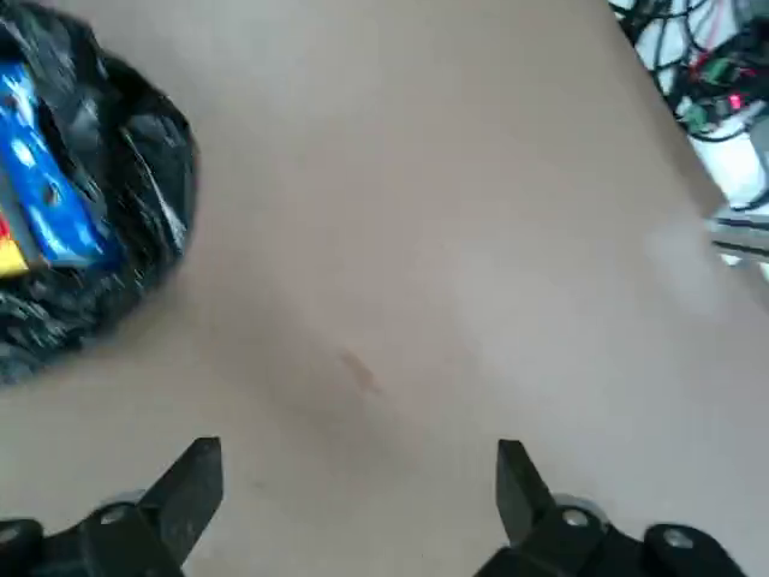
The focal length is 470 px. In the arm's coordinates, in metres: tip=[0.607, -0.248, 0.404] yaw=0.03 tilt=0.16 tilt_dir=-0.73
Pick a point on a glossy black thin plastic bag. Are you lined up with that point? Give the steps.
Glossy black thin plastic bag: at (118, 137)
Going straight down, the gripper lands at: (346, 258)
Gap right in the picture ≈ -0.213 m
Gap up in the picture ≈ 0.129 m
Picture right, in the arm's axes = (cos(yaw), sin(yaw)) = (cos(0.03), sin(0.03)) = (1.000, 0.030)
Picture up, in the arm's axes = (-sin(yaw), cos(yaw)) = (-0.030, 1.000)
Move = gap right × picture right + gap up × picture up = -0.213 × (1.000, 0.030) + 0.129 × (-0.030, 1.000) = (-0.217, 0.123) m
Target = tip + move = (0.607, -0.248) + (-0.217, 0.123) = (0.390, -0.125) m
Distance to move = √((-0.217)² + 0.123²) = 0.249 m
Lined up (within 0.02 m)? 0.249 ≥ 0.02, so no
